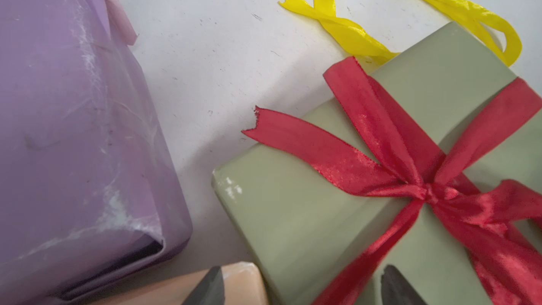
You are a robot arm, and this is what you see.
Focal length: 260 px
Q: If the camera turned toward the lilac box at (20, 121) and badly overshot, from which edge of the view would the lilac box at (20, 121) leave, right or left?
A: right
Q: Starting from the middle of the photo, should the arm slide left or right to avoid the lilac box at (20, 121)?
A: right
